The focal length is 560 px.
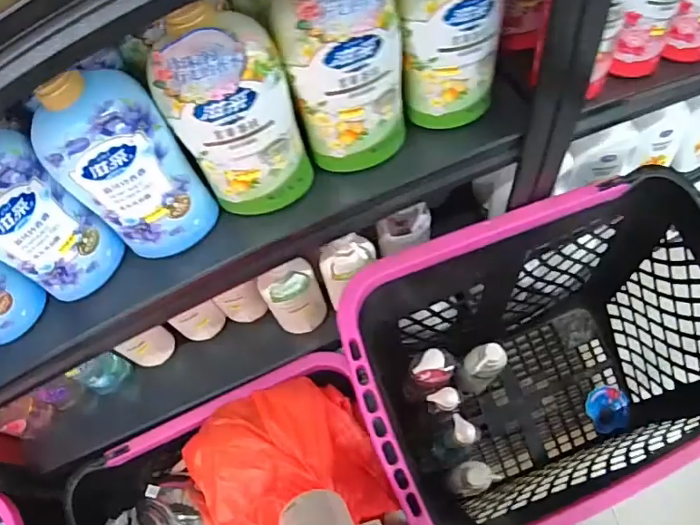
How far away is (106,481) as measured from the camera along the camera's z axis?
81.4cm

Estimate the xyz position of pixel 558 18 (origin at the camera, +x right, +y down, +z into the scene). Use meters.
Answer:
(0.182, -0.215, 0.424)

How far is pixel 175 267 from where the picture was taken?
55.7 cm

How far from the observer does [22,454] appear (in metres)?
0.719

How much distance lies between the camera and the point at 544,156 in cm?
60.8

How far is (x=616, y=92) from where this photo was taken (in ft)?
1.945

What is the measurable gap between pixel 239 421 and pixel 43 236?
0.433 meters

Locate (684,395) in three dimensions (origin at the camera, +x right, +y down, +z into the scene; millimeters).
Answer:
(578, 194, 808)

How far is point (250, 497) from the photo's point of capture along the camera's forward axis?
0.712 meters

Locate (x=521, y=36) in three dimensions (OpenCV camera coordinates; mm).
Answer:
(198, -262, 581)

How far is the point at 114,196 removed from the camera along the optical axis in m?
0.436

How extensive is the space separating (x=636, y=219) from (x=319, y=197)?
0.511 metres

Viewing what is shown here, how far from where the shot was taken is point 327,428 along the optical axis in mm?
746

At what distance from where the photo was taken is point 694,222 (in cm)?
69.7

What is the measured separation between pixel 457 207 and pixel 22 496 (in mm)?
874
